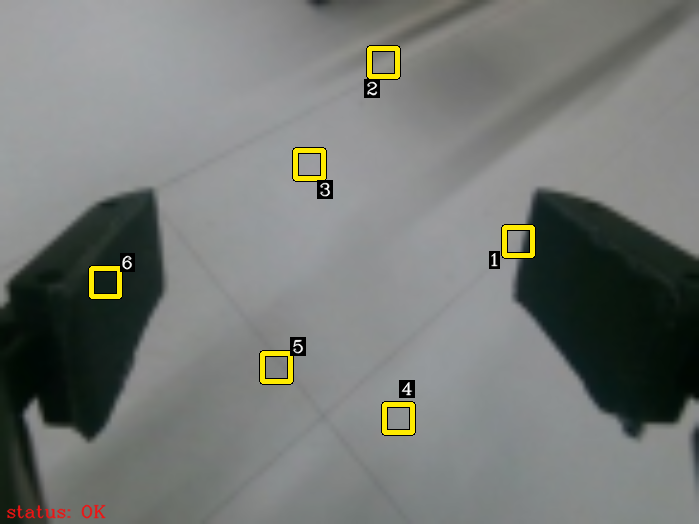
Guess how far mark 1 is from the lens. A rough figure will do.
18cm

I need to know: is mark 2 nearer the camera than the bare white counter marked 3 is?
No

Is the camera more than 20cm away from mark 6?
No

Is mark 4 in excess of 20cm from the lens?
No

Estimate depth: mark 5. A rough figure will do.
14cm

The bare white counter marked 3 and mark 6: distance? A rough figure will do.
11cm

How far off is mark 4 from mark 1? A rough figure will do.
8cm

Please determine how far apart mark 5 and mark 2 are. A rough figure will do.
15cm

